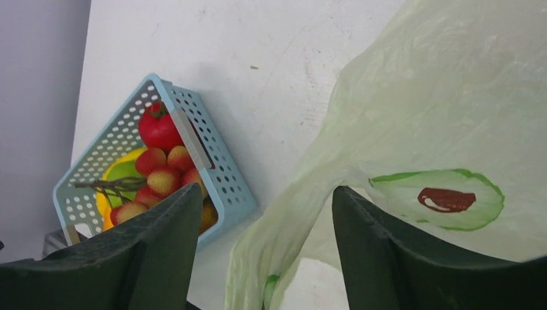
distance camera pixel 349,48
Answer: 0.372 m
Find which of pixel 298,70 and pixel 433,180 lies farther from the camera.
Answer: pixel 298,70
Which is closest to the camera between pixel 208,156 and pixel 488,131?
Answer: pixel 488,131
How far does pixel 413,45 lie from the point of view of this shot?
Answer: 0.326 m
